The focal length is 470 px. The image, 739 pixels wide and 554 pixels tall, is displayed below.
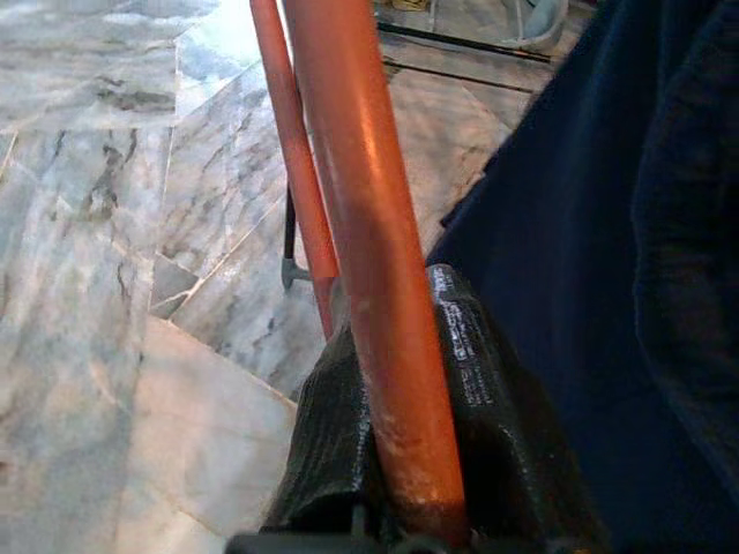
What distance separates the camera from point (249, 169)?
0.963 metres

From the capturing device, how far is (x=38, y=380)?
0.723 metres

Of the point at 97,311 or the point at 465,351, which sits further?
the point at 97,311

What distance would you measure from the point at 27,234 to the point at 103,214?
0.130 meters

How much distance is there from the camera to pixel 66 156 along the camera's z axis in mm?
934

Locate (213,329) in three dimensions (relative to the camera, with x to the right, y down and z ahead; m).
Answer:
(-0.264, 0.090, 0.790)

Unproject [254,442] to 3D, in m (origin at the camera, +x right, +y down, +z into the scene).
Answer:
(-0.174, 0.253, 0.711)

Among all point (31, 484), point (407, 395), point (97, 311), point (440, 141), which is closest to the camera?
point (407, 395)

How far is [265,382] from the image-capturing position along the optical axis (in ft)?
2.478

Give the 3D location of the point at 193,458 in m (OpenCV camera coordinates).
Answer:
(-0.260, 0.270, 0.691)

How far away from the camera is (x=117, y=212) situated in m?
0.883

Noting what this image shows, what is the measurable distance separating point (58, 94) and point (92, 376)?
2.188 ft

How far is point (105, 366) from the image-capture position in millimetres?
743

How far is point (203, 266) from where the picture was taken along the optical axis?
84.6cm

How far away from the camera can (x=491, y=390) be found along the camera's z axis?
60 mm

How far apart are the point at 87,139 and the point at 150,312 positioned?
0.436m

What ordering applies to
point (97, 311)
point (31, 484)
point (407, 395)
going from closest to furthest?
1. point (407, 395)
2. point (31, 484)
3. point (97, 311)

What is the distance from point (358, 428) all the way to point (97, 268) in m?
0.907

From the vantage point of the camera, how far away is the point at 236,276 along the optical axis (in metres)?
0.841

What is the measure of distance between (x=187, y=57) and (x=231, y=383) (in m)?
0.811

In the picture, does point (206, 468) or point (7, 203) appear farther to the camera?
point (7, 203)

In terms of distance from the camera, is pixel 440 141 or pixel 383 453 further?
pixel 440 141

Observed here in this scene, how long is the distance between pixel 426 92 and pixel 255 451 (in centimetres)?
88.1
